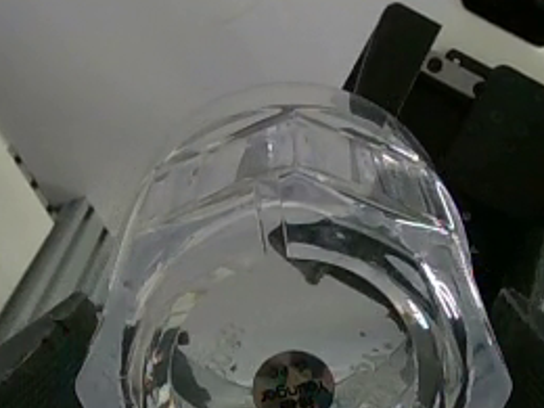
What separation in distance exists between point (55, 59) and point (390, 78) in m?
0.582

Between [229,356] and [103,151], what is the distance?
29.45 inches

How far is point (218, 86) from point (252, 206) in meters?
0.703

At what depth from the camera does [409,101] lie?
1.034 feet

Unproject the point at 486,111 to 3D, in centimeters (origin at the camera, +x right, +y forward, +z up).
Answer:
(8.0, 30.2, 3.4)

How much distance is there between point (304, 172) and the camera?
125 mm

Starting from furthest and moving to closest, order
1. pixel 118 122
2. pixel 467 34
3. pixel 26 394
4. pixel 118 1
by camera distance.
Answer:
1. pixel 118 122
2. pixel 118 1
3. pixel 467 34
4. pixel 26 394

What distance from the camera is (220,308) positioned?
0.396 ft

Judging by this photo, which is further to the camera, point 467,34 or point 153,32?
point 153,32

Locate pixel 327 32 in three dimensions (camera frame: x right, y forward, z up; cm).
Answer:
(5.3, 77.4, 16.2)

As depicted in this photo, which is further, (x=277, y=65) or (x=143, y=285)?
(x=277, y=65)

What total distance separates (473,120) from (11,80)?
61.8cm

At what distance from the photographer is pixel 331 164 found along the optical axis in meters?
0.130

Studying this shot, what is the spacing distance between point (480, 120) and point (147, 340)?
21.0 centimetres

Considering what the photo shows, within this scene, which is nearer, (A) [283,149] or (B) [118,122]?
(A) [283,149]

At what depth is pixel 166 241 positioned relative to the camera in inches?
4.75

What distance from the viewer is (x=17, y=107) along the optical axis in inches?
32.66

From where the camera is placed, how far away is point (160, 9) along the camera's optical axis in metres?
0.773

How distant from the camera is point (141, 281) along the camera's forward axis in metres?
0.121

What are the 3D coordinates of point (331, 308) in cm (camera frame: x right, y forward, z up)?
(0.9, 11.9, -1.5)

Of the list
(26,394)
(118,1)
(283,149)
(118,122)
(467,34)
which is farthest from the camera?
(118,122)

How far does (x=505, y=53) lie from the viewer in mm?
321

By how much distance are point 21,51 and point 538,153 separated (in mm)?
620
